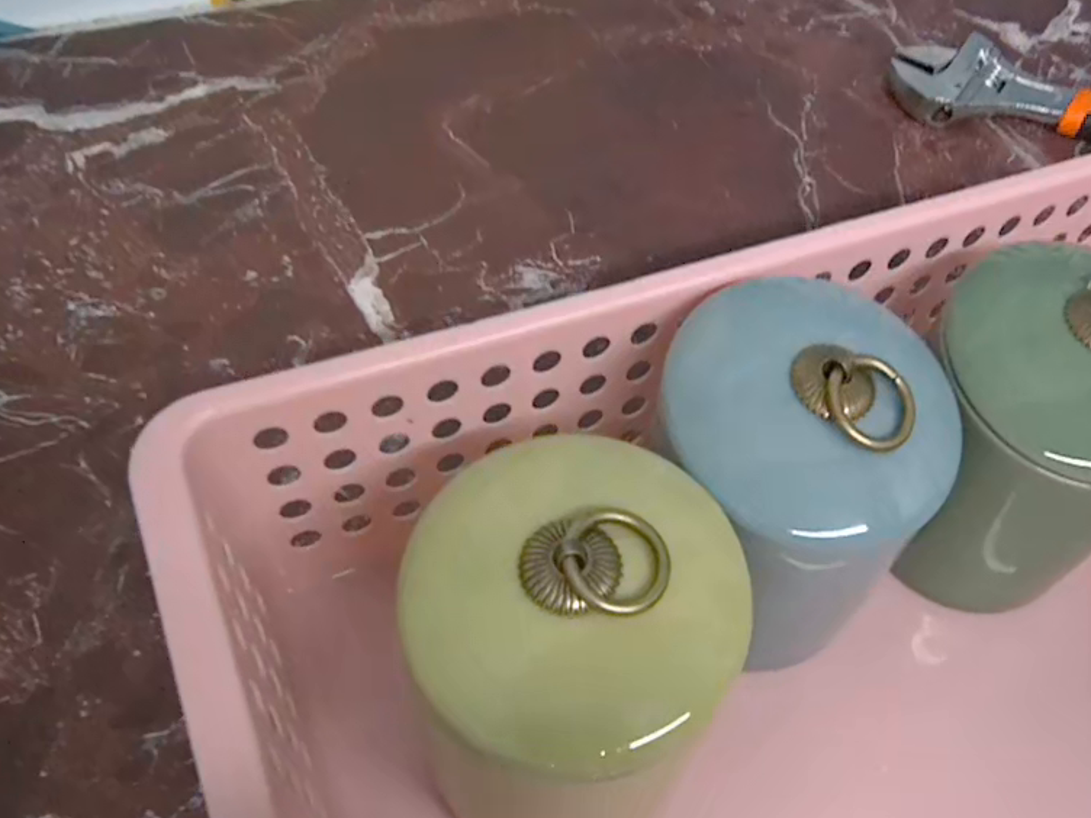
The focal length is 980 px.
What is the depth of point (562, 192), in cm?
39.1
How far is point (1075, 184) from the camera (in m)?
0.317
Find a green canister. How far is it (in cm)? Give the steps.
Location: (576, 606)
Edges: (416, 684), (751, 602)
Apparent size = sqrt((751 - 416)^2 + (684 - 602)^2) = 345 px
Real size ≈ 7.4 cm
Depth = focal length * real size / apparent size = 980 * 7.4 / 345 = 21.0 cm
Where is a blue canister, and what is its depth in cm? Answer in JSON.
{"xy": [808, 414], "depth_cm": 23.9}
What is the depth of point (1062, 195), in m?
0.320
